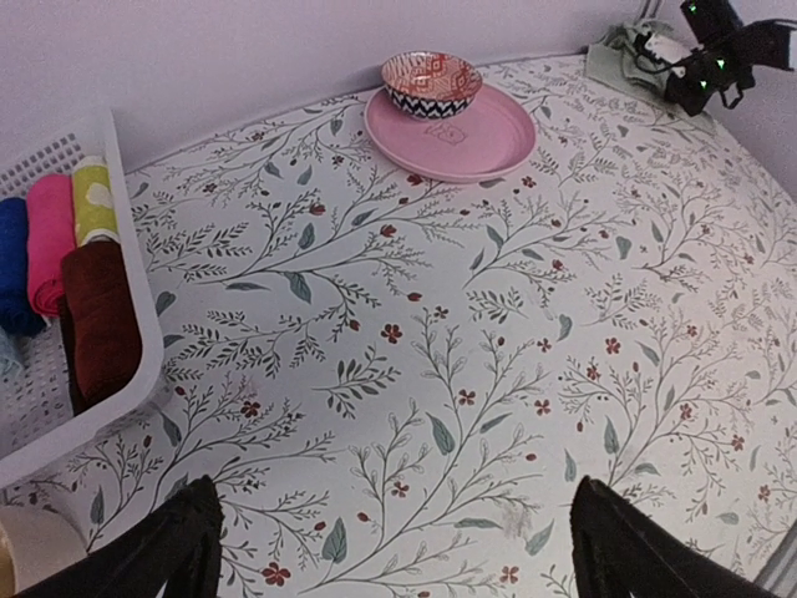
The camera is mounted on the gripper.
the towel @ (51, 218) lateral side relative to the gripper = left
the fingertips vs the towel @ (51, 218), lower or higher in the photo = lower
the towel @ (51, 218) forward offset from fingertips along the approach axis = 241 mm
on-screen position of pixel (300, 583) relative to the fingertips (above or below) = below
